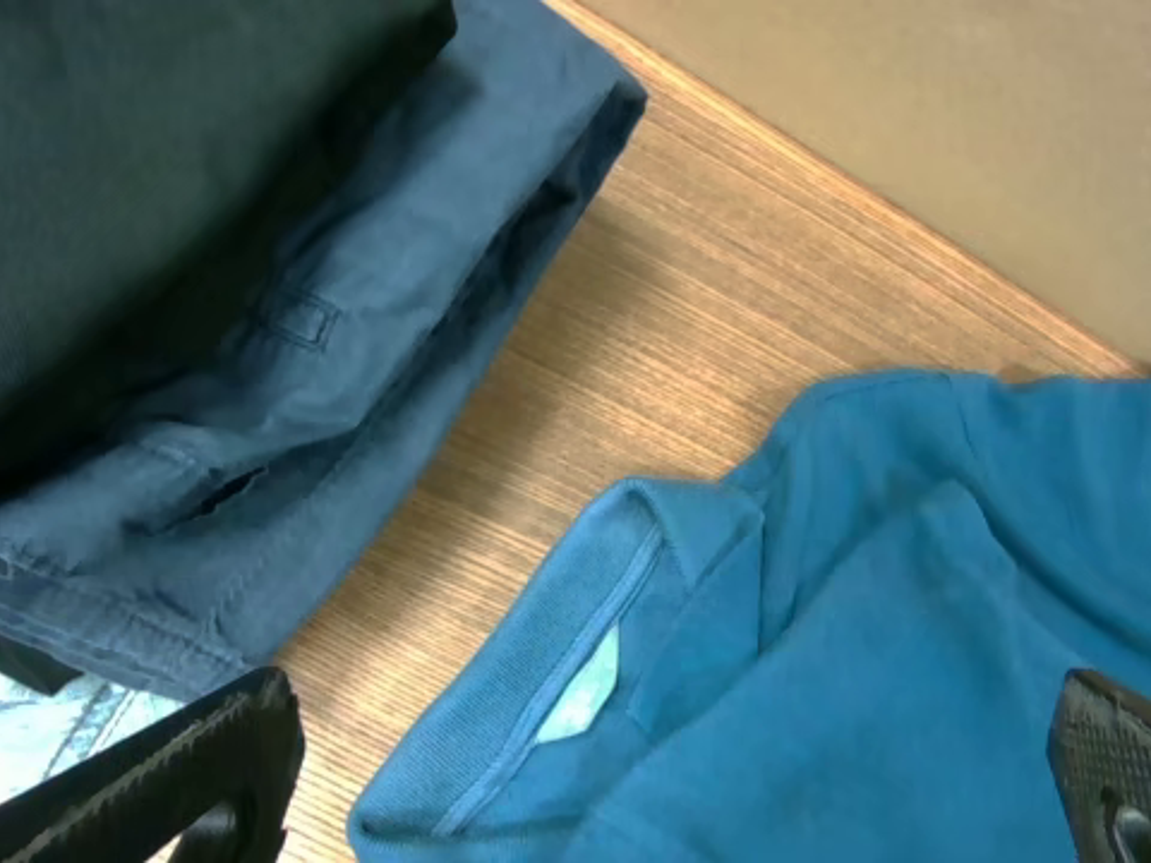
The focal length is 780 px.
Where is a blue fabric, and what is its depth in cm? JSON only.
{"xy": [157, 564], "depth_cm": 20.4}
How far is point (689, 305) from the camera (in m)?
0.355
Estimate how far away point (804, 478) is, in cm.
33.8
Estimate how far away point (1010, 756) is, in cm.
33.4
